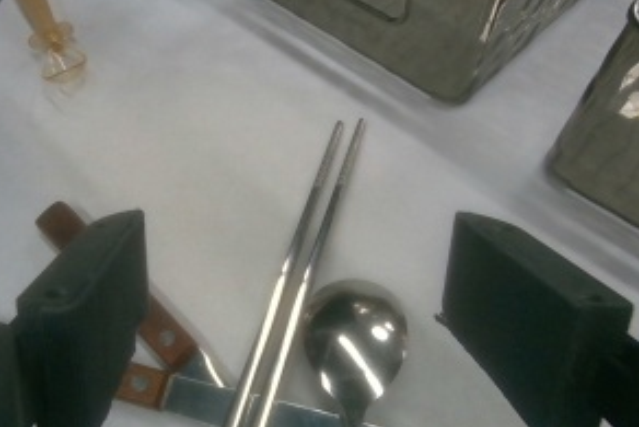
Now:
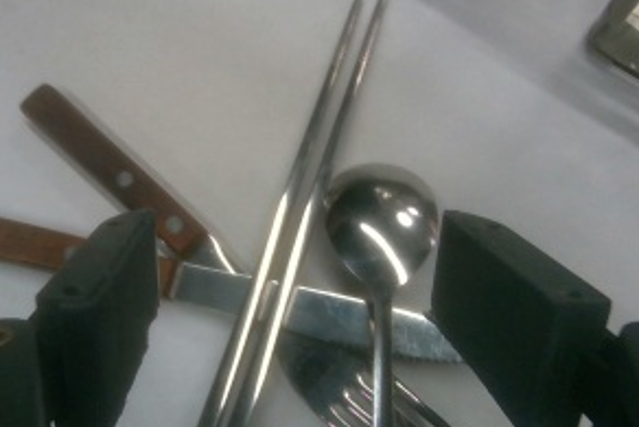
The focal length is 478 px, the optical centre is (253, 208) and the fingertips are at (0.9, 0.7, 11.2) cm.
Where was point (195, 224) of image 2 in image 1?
[187, 337]
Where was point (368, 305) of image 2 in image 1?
[342, 420]
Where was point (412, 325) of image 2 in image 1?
out of view
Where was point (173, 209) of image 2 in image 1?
[167, 321]
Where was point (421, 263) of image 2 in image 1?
[394, 375]
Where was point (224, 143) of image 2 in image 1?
[216, 258]
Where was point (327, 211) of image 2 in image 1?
[308, 324]
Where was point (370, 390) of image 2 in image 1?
out of view
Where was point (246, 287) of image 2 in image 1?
[231, 399]
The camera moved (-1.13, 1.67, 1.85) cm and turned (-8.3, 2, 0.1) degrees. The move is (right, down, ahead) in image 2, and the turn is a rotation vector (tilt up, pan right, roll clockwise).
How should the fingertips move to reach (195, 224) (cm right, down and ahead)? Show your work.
Same point in image 1: (187, 337)
Lens distortion: small
With the camera's turn undone = (187, 337) rotated by (8.3, -2, -0.1) degrees = (172, 266)
Parallax in y = 266 - 224 = 42 px
Pixels from centre = 266 - 208 = 58 px
Depth = (focal length × move down - pixels from centre × move ahead) / parallax = (478 × 1.67 - 58 × 1.85) / 42 = (798.26 - 107.3) / 42 = 690.96 / 42 = 16.5 cm
Right of the camera = (x - centre x) × depth / focal length = (195 - 253) × 16.5 / 478 = -2.0 cm
Down from the camera = (y - centre y) × depth / focal length = (224 - 208) × 16.5 / 478 = 0.6 cm
From the fingertips = (right, down, depth) - fingertips = (-2.0, 0.6, 16.5) - (0.9, 0.7, 11.2) = (-2.9, -0.1, 5.3) cm
Would the fingertips close on that exact spot? no
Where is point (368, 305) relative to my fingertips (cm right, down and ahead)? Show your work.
Same point in image 1: (342, 420)
Lens distortion: small
With the camera's turn undone = (342, 420) rotated by (8.3, -2, -0.1) degrees = (321, 341)
Parallax in x = 321 - 368 = -47 px
Pixels from centre = 321 - 253 = 68 px
Depth = (focal length × move right - pixels from centre × move ahead) / parallax = (478 × (-1.13) - 68 × 1.85) / (-47) = (-540.14 - 125.8) / (-47) = -665.94 / (-47) = 14.2 cm
Right of the camera = (x - centre x) × depth / focal length = (368 - 253) × 14.2 / 478 = 3.4 cm
Down from the camera = (y - centre y) × depth / focal length = (305 - 208) × 14.2 / 478 = 2.9 cm
From the fingertips = (right, down, depth) - fingertips = (3.4, 2.9, 14.2) - (0.9, 0.7, 11.2) = (2.5, 2.2, 3.0) cm
Would the fingertips close on that exact spot? no
